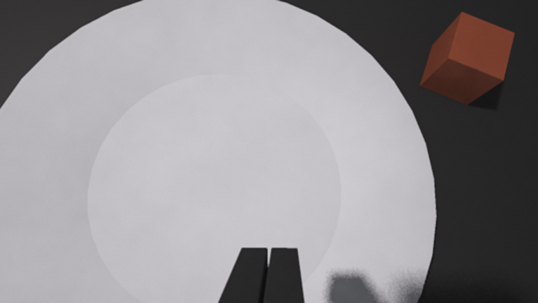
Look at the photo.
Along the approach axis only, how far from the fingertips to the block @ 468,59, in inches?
4.6 in
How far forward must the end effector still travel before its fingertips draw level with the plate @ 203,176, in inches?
3.9 in
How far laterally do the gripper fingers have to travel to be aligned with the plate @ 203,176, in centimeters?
Left by 4.8 cm
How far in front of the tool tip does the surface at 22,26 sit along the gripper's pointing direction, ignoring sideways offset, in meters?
0.133 m
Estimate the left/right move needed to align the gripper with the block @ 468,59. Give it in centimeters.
Right by 11.6 cm
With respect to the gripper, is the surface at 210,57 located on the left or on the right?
Left
